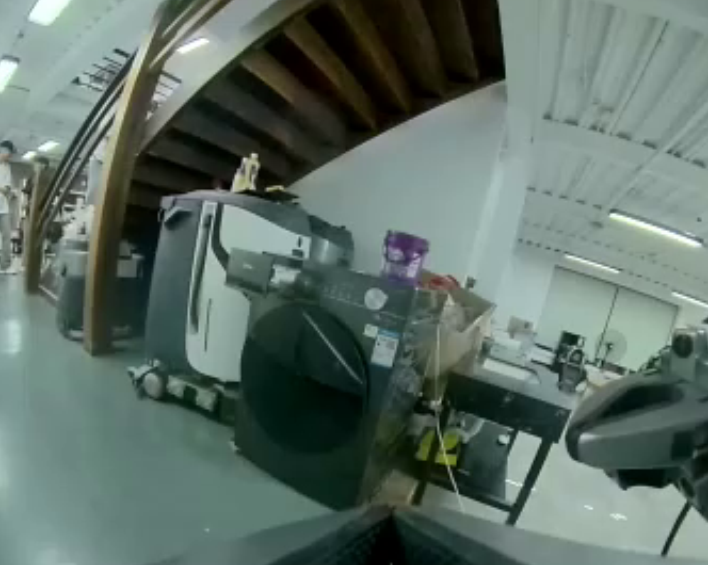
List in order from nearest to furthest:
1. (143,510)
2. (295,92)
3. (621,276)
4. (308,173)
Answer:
1. (143,510)
2. (295,92)
3. (308,173)
4. (621,276)

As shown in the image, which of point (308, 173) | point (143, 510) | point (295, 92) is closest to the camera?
point (143, 510)

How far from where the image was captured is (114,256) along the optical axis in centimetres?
191.1

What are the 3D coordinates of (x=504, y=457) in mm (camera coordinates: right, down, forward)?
(845, 969, 1508)

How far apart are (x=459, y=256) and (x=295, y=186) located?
1.576 m

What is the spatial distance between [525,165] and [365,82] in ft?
5.522

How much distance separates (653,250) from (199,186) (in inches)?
235.08

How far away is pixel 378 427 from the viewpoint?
97.6 centimetres

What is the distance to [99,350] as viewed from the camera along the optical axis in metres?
1.875

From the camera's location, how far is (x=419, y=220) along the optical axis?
2456 mm

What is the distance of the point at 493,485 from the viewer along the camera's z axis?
123.8 centimetres

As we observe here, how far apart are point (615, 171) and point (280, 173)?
358.9 centimetres

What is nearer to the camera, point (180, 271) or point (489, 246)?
point (180, 271)

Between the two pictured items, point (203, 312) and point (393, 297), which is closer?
point (393, 297)

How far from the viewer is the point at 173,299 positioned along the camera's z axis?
148.4 cm

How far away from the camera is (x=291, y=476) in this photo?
1088 mm

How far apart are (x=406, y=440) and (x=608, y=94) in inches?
115.76

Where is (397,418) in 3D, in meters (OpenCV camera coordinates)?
(0.168, 0.535, 1.174)

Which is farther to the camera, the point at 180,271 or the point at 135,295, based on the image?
the point at 135,295

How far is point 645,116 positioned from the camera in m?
1.976

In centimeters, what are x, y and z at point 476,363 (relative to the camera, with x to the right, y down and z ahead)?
(64.9, 41.8, 158.0)

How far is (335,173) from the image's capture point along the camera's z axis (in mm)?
2760

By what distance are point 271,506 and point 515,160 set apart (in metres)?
3.022
